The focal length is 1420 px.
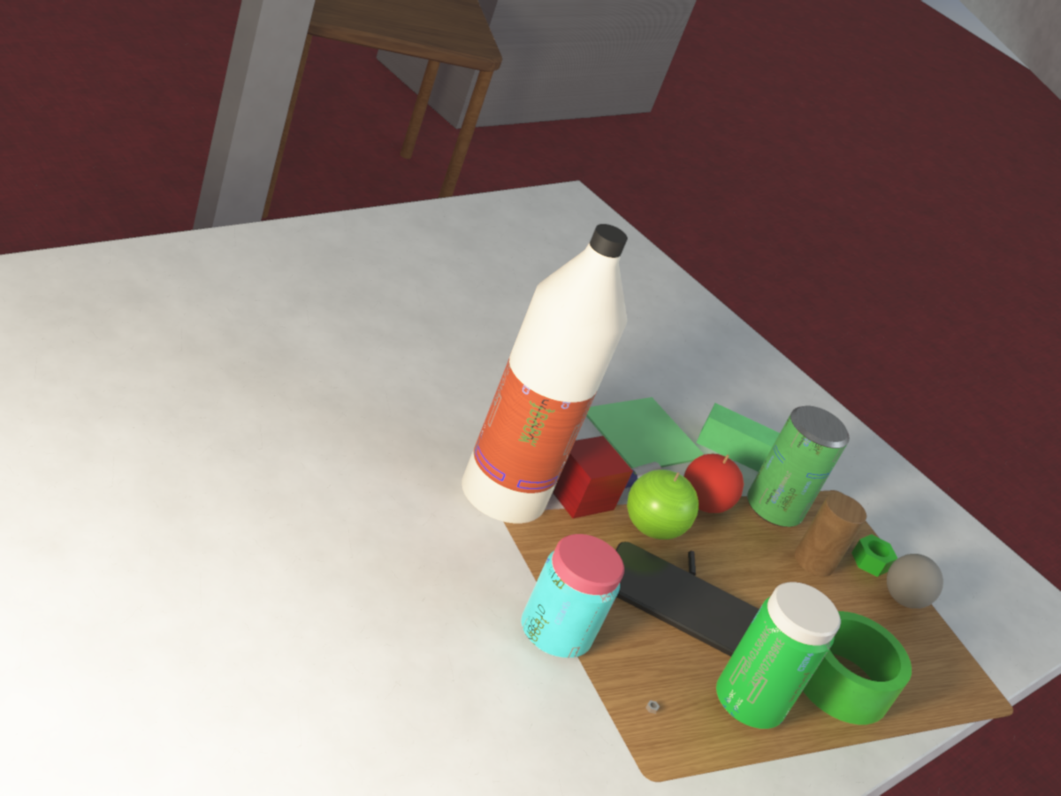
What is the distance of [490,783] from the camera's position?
3.693 feet

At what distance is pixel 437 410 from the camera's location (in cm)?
148.6

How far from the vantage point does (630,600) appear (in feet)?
4.40

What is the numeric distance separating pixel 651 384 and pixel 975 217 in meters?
2.97

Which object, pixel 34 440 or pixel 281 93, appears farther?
pixel 281 93

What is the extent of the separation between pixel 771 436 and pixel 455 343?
368 millimetres

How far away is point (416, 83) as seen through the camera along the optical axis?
3726 mm

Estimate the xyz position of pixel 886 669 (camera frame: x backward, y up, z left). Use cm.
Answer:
(-135.2, -25.9, -33.9)

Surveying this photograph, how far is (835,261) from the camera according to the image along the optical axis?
12.338 ft

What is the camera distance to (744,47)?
191.17 inches

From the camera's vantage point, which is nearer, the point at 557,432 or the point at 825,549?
the point at 557,432

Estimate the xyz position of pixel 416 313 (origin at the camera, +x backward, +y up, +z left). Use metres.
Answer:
(-1.617, 0.096, 0.130)

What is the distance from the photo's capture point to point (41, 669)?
1074 mm

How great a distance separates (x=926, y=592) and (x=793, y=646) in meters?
0.30

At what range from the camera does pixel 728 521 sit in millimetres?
1498

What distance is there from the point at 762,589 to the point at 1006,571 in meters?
0.34
